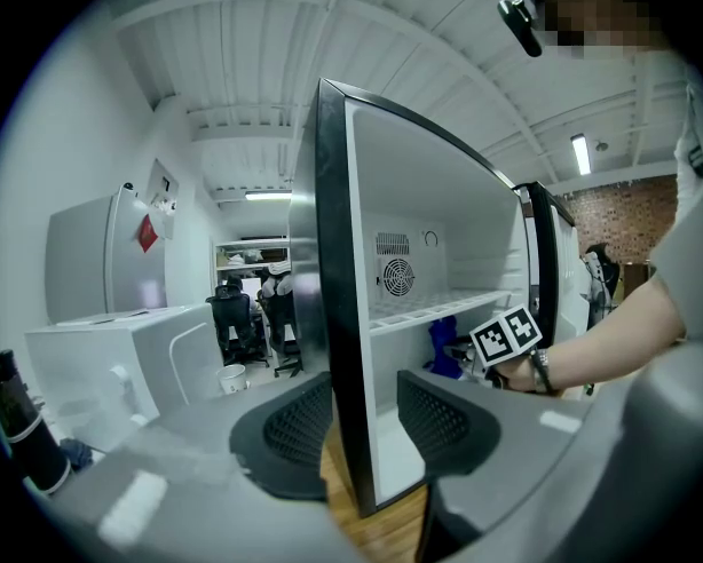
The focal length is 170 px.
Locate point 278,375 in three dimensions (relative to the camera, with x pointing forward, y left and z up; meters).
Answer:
(1.837, 0.879, -1.118)

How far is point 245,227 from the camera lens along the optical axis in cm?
351.3

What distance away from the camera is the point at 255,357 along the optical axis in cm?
222.5

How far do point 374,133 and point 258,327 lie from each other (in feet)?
8.879

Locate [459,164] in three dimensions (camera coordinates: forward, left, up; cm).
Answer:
(17.6, -13.8, 15.5)

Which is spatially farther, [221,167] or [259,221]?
[259,221]

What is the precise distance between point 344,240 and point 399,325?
4.00 inches

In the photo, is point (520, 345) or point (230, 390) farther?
point (230, 390)

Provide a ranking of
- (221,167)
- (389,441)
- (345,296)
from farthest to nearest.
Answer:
(221,167) → (389,441) → (345,296)

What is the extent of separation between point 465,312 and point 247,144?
2.904 metres

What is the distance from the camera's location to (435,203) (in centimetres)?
29.6

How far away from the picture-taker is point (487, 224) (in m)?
0.311

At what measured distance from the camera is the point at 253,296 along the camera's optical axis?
8.717 ft

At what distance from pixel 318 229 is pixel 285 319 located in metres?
1.645

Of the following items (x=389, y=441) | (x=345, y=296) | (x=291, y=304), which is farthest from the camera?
(x=291, y=304)

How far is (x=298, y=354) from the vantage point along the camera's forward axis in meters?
1.674

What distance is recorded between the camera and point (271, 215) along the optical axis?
11.559 ft

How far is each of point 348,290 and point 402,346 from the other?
33.7cm

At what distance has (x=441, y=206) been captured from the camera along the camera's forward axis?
12.24 inches

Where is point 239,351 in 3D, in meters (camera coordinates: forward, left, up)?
(2.020, 1.507, -0.931)

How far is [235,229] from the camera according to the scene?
346.6 cm

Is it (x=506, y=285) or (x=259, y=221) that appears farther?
(x=259, y=221)

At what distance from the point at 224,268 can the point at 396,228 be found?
10.792 ft
